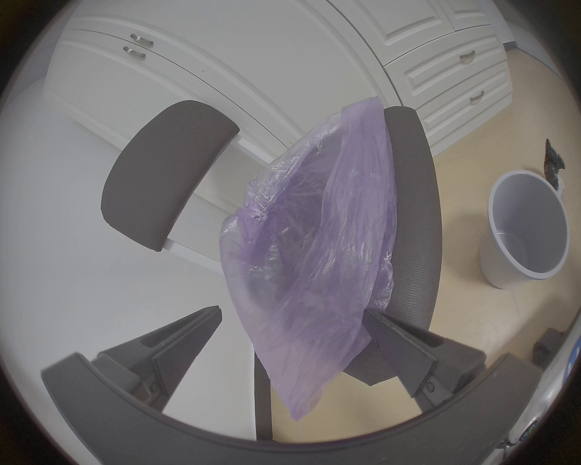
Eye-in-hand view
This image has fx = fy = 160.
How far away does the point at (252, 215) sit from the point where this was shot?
289 mm
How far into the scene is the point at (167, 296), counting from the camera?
509 mm
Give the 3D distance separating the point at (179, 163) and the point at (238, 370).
803 mm
